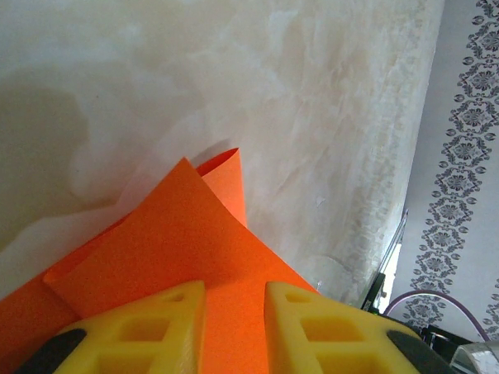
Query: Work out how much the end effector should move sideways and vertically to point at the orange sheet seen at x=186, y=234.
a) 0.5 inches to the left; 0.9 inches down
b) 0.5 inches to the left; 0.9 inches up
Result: b) 0.5 inches to the left; 0.9 inches up
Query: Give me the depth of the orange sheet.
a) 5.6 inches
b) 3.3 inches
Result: b) 3.3 inches
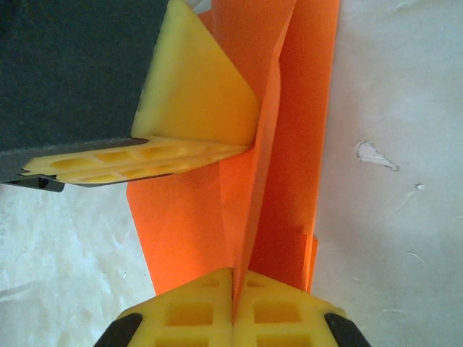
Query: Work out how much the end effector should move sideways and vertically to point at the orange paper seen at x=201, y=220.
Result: 0.5 inches to the left; 0.3 inches up
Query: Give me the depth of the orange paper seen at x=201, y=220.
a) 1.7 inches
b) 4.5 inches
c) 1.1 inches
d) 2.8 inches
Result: b) 4.5 inches
